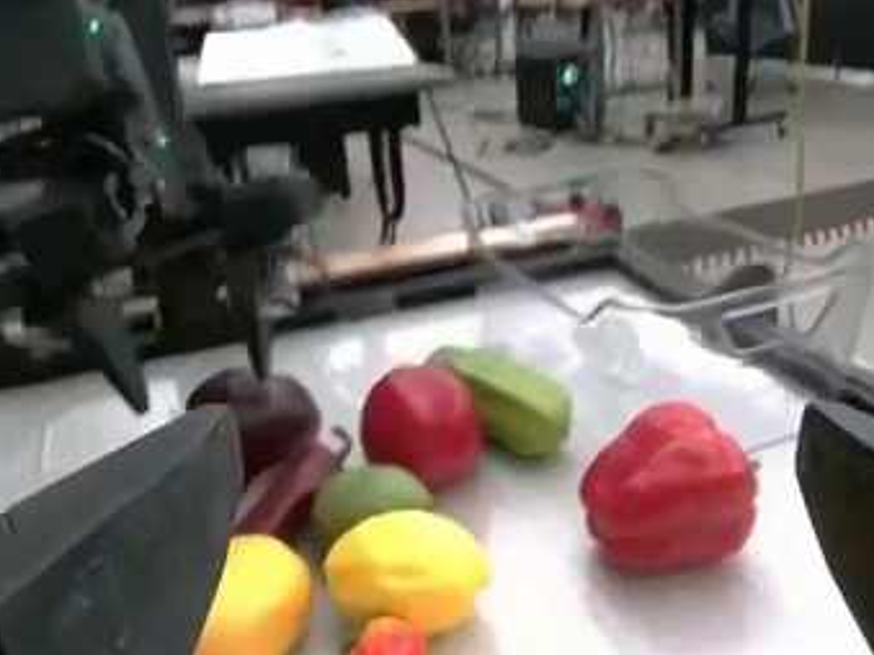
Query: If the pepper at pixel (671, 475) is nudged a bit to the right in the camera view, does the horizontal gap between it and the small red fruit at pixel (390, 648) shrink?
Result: no
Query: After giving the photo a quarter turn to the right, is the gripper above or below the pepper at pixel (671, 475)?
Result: above
